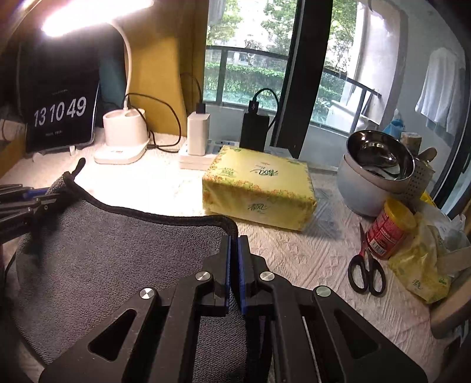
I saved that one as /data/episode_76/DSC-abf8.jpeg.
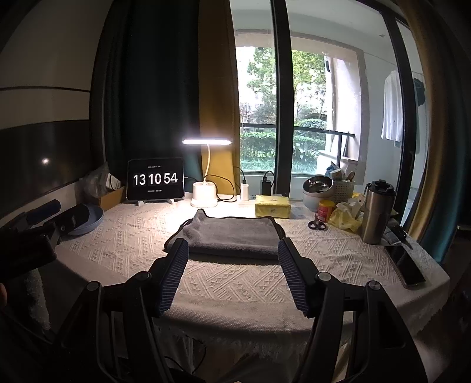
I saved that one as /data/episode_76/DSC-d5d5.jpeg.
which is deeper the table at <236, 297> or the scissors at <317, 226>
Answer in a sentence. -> Of the two, the table at <236, 297> and the scissors at <317, 226>, the farther is the scissors.
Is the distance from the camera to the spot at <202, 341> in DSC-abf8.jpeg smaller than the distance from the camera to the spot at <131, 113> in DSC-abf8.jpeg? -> yes
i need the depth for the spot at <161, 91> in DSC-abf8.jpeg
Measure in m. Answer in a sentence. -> The spot at <161, 91> in DSC-abf8.jpeg is at a depth of 0.258 m.
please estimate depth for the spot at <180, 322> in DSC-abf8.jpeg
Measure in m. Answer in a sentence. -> The spot at <180, 322> in DSC-abf8.jpeg is at a depth of 0.049 m.
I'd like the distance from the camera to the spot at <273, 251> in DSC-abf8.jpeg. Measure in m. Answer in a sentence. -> In camera coordinates, the spot at <273, 251> in DSC-abf8.jpeg has a depth of 0.175 m.
